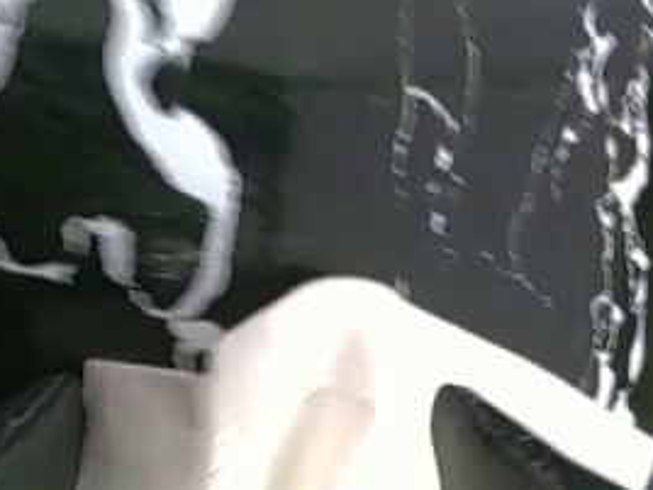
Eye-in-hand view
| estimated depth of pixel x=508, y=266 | 9 in |
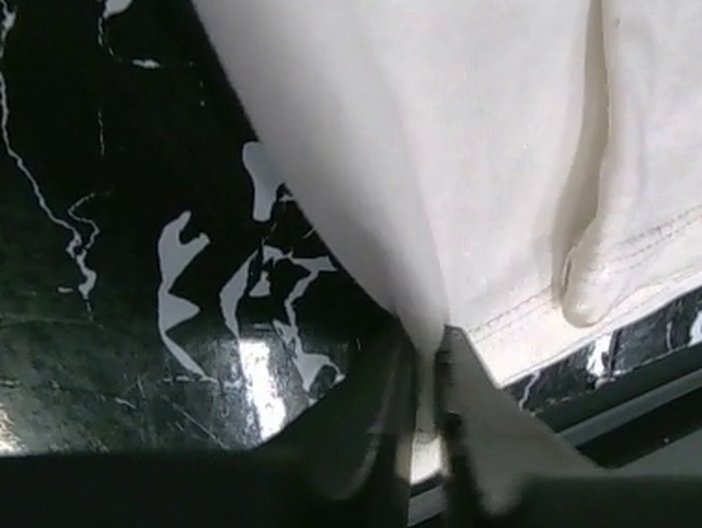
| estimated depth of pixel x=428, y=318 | 6 in |
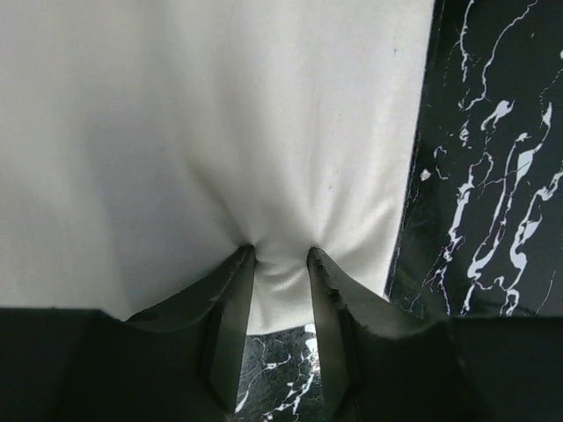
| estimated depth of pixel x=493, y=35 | 6 in |
